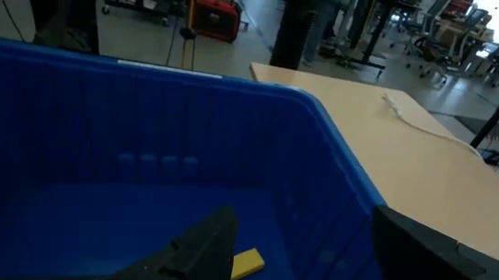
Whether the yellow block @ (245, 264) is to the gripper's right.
No

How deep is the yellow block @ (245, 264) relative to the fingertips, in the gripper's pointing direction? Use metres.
Close to 0.245 metres.

